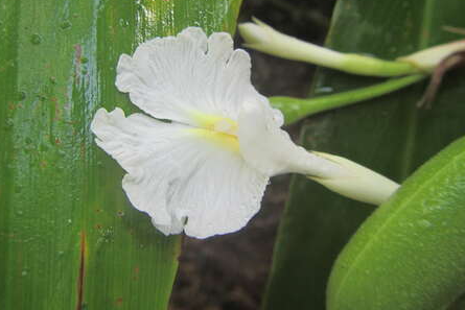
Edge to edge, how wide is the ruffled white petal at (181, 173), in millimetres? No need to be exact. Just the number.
20
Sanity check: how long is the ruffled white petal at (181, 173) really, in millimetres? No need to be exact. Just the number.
35
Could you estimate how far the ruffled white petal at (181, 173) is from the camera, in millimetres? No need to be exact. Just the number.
148
